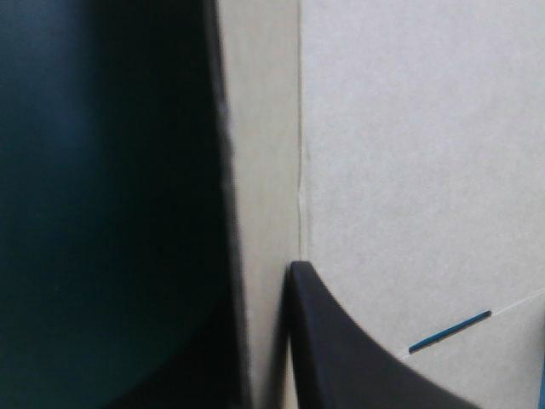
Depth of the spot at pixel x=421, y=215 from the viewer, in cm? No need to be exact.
That's 19 centimeters.
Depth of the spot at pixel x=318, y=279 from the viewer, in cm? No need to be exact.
That's 10 centimeters.
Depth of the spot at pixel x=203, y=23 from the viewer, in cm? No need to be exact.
That's 13 centimeters.
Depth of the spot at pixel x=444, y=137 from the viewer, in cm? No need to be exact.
That's 18 centimeters.
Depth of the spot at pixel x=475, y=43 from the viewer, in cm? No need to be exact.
That's 18 centimeters.
